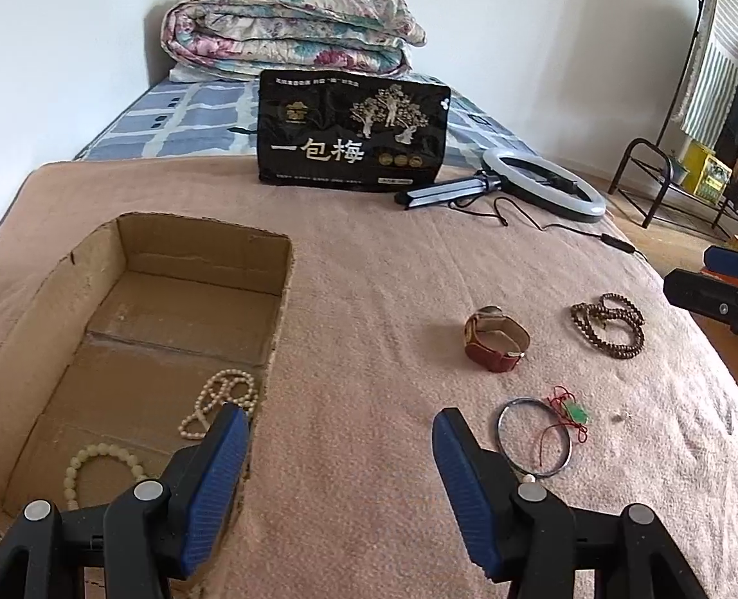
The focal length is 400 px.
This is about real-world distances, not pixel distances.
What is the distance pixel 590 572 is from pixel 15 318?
506 millimetres

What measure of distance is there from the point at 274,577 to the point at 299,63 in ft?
3.776

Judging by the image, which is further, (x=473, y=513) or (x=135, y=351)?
(x=135, y=351)

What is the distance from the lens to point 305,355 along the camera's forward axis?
11.60 inches

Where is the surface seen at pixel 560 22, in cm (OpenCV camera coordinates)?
(93.1, -130.4, 136.6)

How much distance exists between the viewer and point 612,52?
1.467m

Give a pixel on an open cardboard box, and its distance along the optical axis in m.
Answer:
(201,242), 0.301 m

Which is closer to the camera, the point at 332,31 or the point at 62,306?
the point at 62,306

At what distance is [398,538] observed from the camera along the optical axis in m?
0.205

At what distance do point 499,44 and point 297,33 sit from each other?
102.9 cm

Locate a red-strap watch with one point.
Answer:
(497,339)

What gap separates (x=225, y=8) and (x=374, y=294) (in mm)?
944

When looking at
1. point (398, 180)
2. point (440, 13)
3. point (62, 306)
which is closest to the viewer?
point (62, 306)

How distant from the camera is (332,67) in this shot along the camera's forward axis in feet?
3.293

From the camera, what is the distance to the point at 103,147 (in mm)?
539

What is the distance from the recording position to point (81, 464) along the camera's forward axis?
181 mm

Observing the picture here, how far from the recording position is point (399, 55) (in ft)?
3.316

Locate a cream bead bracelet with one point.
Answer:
[79,473]

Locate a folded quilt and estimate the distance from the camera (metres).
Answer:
(291, 30), 0.894 metres

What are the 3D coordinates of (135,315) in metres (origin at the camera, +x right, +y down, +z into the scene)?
(-0.186, 0.012, 0.277)

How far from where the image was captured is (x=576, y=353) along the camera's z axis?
35.2 cm

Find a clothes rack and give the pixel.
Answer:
[722, 101]

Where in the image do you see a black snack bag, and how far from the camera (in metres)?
[352,130], 0.454 metres
